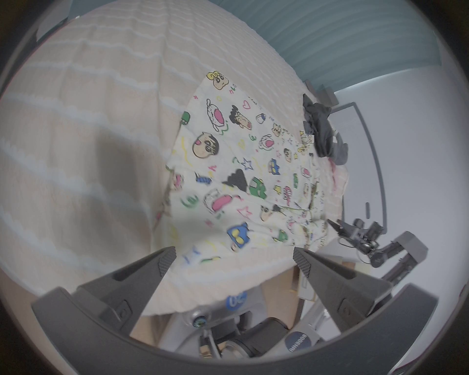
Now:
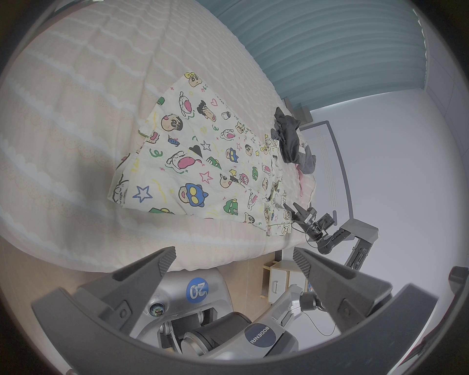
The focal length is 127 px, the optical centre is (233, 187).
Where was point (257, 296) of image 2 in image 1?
[287, 291]
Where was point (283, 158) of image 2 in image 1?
[317, 152]
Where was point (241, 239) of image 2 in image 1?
[285, 257]
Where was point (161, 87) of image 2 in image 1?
[181, 98]
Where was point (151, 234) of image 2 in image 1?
[203, 281]
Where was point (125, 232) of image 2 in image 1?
[177, 287]
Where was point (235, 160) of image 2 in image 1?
[277, 172]
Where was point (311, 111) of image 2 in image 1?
[335, 93]
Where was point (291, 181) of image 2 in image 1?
[325, 176]
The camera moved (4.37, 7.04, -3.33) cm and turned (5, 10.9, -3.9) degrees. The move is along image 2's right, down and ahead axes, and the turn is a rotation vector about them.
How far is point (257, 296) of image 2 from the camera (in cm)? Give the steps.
In image 1: (287, 291)
Lens distortion: too large to triangulate
Depth by eye ≈ 105.9 cm
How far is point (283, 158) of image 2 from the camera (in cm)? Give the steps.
In image 1: (317, 152)
Lens distortion: too large to triangulate
Depth by eye ≈ 73.1 cm
